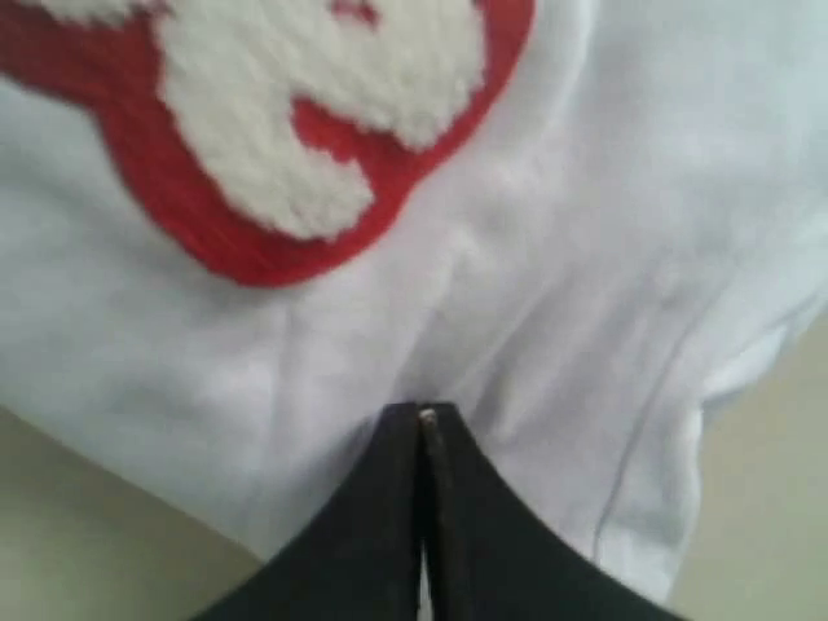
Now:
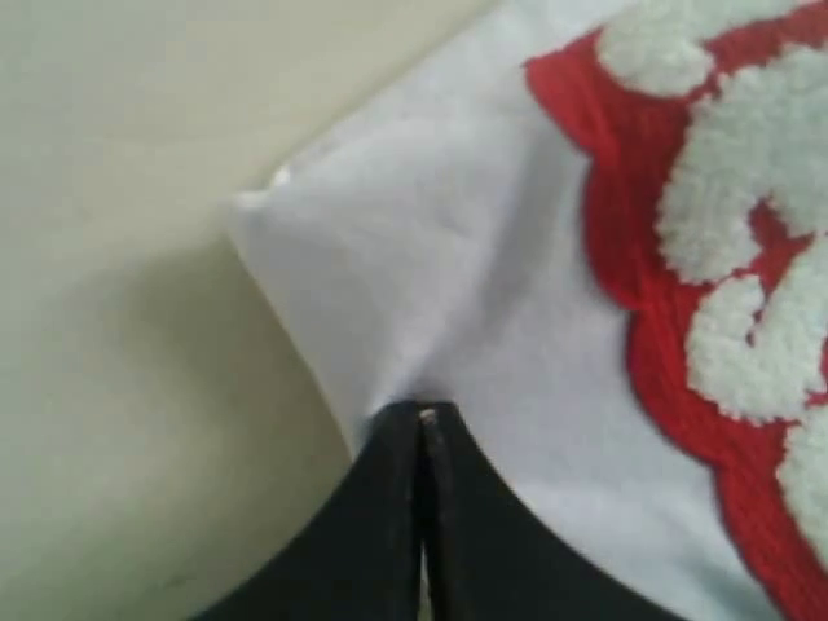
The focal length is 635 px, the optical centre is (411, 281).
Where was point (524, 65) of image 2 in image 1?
out of view
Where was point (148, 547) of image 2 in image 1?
out of view
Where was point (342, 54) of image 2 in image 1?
out of view
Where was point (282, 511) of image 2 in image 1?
out of view
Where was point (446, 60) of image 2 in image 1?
out of view
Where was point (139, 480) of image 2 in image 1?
out of view
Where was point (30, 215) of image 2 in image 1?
out of view
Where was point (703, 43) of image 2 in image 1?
out of view
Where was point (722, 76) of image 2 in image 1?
out of view
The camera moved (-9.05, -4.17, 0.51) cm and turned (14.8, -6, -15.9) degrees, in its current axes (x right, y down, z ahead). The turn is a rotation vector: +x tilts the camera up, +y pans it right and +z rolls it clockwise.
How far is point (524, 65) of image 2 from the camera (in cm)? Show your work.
In image 1: out of view, so can't triangulate
Depth by eye: about 14.1 cm
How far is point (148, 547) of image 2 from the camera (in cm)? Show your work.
In image 1: out of view, so can't triangulate
Depth by eye: about 12.6 cm
